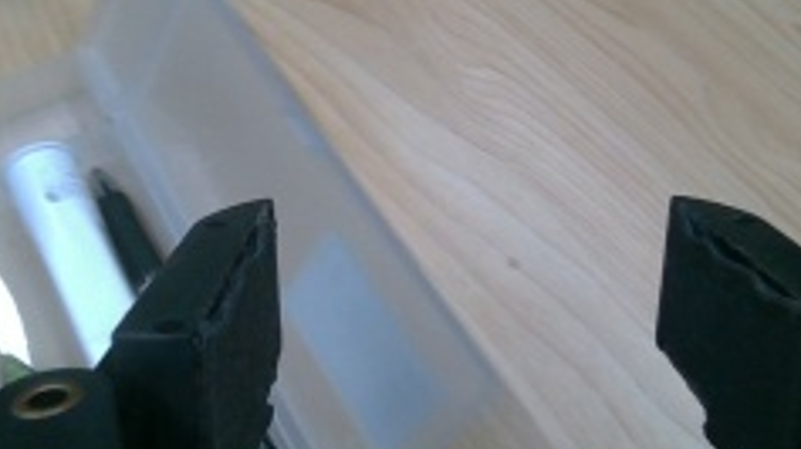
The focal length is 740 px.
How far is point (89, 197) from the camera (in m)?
0.27
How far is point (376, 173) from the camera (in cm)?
28.0
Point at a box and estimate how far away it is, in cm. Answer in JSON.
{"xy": [167, 102], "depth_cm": 29.2}
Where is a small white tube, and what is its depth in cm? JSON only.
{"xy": [59, 210], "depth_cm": 25.7}
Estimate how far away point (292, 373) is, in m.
0.24
